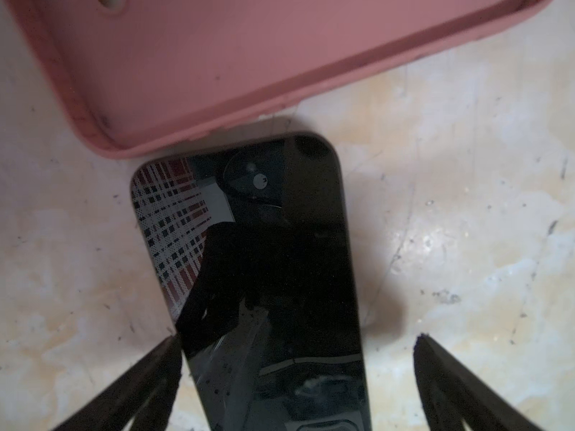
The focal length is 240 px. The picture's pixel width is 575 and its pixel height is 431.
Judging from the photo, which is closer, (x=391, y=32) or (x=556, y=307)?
(x=391, y=32)

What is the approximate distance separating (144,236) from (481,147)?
126mm

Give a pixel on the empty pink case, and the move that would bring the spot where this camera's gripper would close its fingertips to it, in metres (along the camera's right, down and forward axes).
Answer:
(209, 67), offset (-0.028, -0.094, -0.016)

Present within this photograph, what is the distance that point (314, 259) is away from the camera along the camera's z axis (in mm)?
95

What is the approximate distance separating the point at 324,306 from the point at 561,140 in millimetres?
103

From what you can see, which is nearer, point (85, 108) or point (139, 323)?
point (85, 108)

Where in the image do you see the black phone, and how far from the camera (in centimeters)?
[266, 261], 9.6 centimeters

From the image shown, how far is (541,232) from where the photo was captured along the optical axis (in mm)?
90

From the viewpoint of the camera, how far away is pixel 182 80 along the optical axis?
0.263 ft

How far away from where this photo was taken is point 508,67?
7.6 cm

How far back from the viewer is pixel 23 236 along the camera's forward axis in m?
0.096

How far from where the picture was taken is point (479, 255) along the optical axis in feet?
0.304

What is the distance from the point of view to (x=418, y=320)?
0.101 metres

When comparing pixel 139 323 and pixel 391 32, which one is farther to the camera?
pixel 139 323

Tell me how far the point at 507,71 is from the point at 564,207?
0.177 ft

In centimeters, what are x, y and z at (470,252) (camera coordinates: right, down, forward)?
(7.2, 1.4, 9.3)

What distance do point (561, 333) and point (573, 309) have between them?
0.038 feet

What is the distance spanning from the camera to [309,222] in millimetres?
91

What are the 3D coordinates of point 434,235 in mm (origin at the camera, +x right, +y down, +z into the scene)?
(57, 7, 91)
